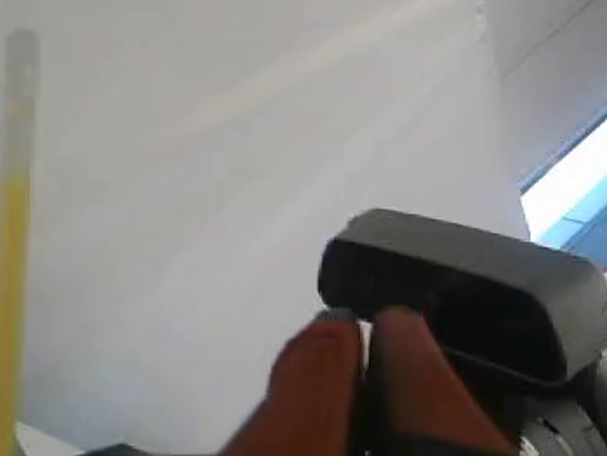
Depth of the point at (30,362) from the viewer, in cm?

I'd estimate 128.4cm.

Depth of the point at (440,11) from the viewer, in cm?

I'd estimate 142.5cm.

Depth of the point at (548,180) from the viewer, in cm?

I'd estimate 343.8cm.

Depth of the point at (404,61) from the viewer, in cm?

I'd estimate 144.2cm.

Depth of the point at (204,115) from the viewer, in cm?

I'd estimate 119.6cm.

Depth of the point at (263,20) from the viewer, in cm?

I'd estimate 115.5cm.

